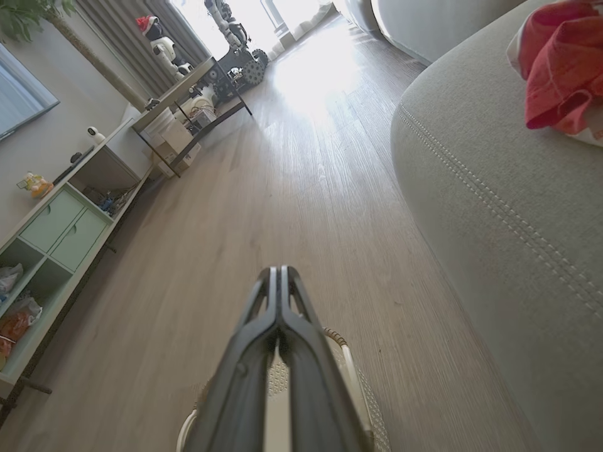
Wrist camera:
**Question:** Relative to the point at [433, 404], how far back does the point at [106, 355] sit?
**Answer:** about 0.64 m

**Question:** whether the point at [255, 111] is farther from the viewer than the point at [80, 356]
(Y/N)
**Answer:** Y

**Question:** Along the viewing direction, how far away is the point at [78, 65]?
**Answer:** about 2.58 m

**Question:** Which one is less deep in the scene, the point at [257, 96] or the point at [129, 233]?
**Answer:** the point at [129, 233]

